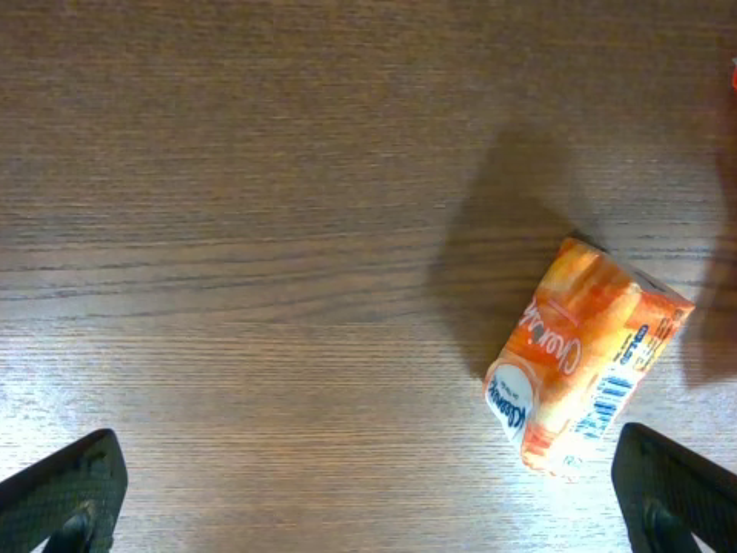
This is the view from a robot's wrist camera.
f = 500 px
What is the real-world size of the orange packet at its longest? Answer in mm. Digits only. -> 74
Does the orange packet measure wider than 100mm across? -> no
